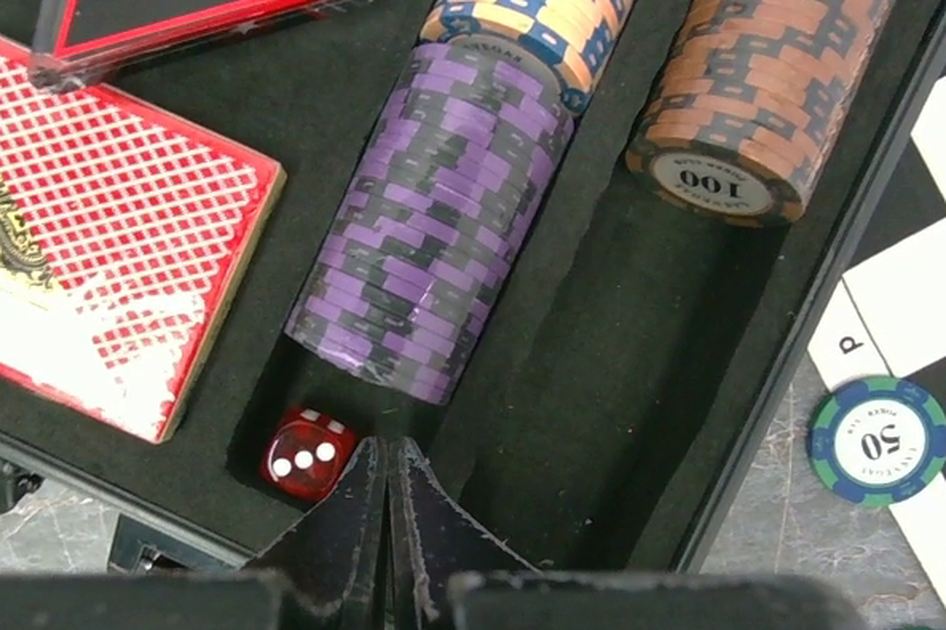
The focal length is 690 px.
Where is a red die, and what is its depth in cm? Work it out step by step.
Position in the image: (311, 445)
Edges: (287, 491), (328, 417)
Apparent span = √((328 − 287)² + (491 − 417)²) = 85 px
Actual span ≈ 1.9 cm
Distance = focal length × actual span ÷ apparent span = 690 × 1.9 ÷ 85 = 15.4 cm
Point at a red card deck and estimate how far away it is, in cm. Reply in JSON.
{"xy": [29, 222], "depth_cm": 14.4}
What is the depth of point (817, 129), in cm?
13.6
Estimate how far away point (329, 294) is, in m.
0.137
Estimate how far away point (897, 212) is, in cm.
20.4
